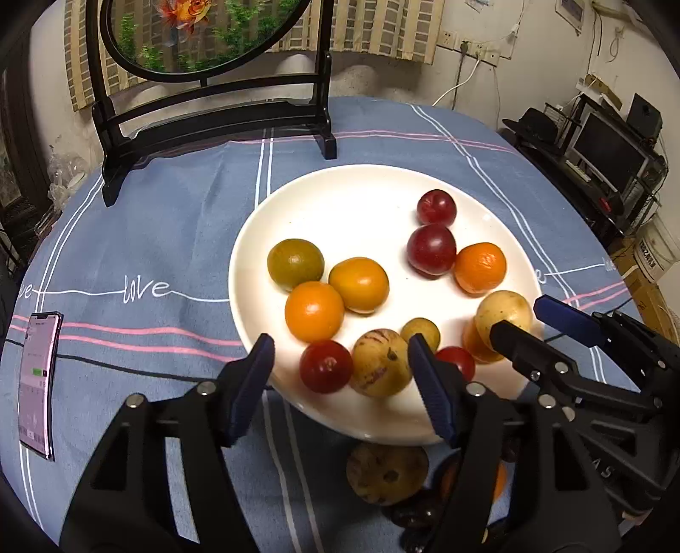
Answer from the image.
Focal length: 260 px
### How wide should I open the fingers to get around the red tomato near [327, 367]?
It measures about 0.028 metres.

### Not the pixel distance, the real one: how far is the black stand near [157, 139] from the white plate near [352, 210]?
Around 0.323 metres, point to point.

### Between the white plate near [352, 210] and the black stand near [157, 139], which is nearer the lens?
Closer: the white plate

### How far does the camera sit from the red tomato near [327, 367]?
0.127 metres or so.

